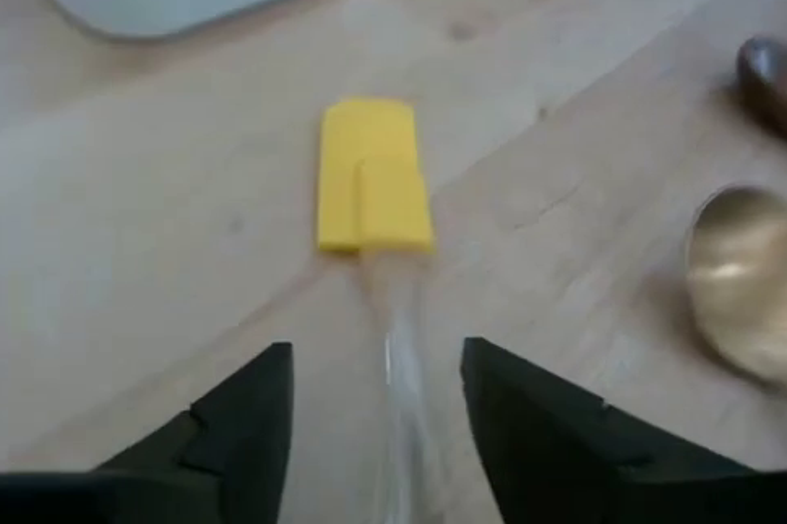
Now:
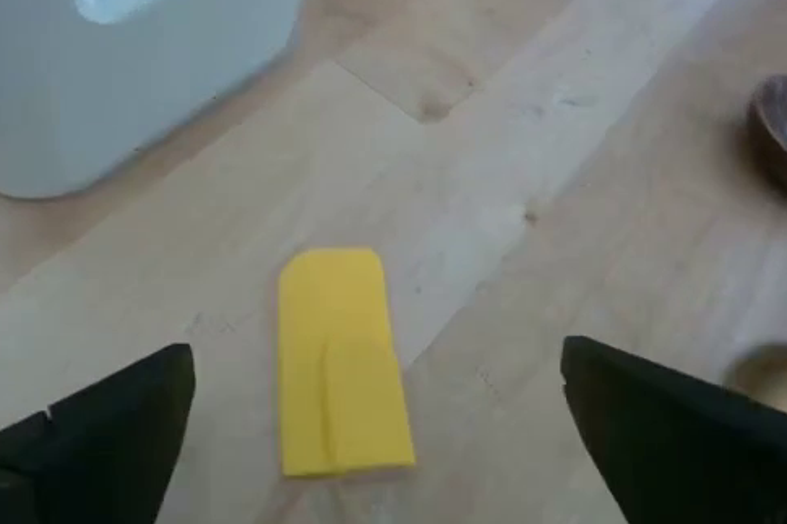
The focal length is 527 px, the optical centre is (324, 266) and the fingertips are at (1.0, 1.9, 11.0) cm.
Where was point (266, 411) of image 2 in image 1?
[306, 206]
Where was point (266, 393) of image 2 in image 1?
[307, 194]
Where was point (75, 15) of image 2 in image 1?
out of view
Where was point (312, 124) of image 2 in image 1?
[358, 25]
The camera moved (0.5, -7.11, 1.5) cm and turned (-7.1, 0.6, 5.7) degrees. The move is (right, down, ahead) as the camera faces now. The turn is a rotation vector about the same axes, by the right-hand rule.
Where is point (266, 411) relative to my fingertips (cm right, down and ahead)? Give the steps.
In image 1: (306, 206)
Lens distortion: small
Corrected for the turn = (306, 206) rotated by (7.1, -0.6, -5.7) degrees = (291, 141)
Parallax in y = 141 - 411 = -270 px
Pixels from centre = 141 - 266 = -125 px
Depth = (focal length * move down - pixels from centre * move ahead) / parallax = (527 * (-7.11) - (-125) * 1.5) / (-270) = (-3746.97 - (-187.5)) / (-270) = -3559.47 / (-270) = 13.2 cm
Right of the camera = (x - centre x) * depth / focal length = (266 - 324) * 13.2 / 527 = -1.5 cm
Down from the camera = (y - centre y) * depth / focal length = (411 - 266) * 13.2 / 527 = 3.6 cm
Offset = (right, down, depth) - fingertips = (-1.5, 3.6, 13.2) - (1.0, 1.9, 11.0) = (-2.5, 1.7, 2.2) cm
Is that point where the fingertips would close? no
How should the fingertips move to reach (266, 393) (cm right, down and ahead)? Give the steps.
In image 1: (307, 194)
Lens distortion: small
Corrected for the turn = (307, 194) rotated by (7.1, -0.6, -5.7) degrees = (290, 128)
Parallax in y = 128 - 393 = -265 px
Pixels from centre = 128 - 266 = -138 px
Depth = (focal length * move down - pixels from centre * move ahead) / parallax = (527 * (-7.11) - (-138) * 1.5) / (-265) = (-3746.97 - (-207)) / (-265) = -3539.97 / (-265) = 13.4 cm
Right of the camera = (x - centre x) * depth / focal length = (266 - 324) * 13.4 / 527 = -1.5 cm
Down from the camera = (y - centre y) * depth / focal length = (393 - 266) * 13.4 / 527 = 3.2 cm
Offset = (right, down, depth) - fingertips = (-1.5, 3.2, 13.4) - (1.0, 1.9, 11.0) = (-2.5, 1.3, 2.4) cm
Is that point where the fingertips would close? no
